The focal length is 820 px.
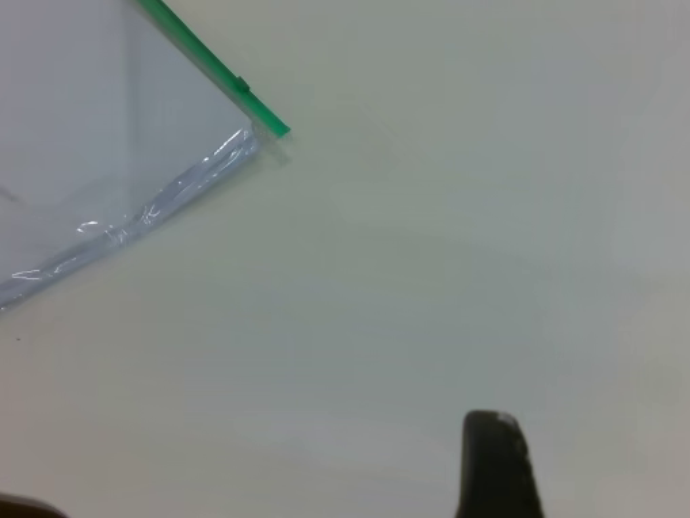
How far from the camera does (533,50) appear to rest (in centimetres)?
64.0

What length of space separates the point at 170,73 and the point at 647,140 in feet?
1.154

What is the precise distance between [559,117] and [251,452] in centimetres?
33.1

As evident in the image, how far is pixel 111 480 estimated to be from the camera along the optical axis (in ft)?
1.503

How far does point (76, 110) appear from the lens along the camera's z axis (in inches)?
22.88

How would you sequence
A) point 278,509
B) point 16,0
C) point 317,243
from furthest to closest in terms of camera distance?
point 16,0, point 317,243, point 278,509

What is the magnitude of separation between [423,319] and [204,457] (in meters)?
0.157

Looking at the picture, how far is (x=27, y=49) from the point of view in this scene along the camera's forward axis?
60.6cm

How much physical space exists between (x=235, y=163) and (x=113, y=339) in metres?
0.148

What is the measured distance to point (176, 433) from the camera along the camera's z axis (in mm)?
473

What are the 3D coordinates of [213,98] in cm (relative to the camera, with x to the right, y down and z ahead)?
(-9.5, -11.6, 59.4)

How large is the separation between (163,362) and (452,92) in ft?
0.952

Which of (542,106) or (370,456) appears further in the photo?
(542,106)

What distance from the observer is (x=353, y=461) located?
0.471 meters

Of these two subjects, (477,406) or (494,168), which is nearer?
(477,406)

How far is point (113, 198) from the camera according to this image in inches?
21.54

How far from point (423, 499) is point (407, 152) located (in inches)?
9.52

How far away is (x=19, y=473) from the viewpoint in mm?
457

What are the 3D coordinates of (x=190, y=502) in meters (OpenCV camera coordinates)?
(-0.084, 0.132, 0.455)

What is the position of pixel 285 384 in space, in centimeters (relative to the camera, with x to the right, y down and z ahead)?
(-3.5, 7.5, 49.2)

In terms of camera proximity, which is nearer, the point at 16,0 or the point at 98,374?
the point at 98,374

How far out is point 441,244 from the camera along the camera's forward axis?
547 millimetres

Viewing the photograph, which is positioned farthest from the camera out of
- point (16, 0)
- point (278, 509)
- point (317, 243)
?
point (16, 0)
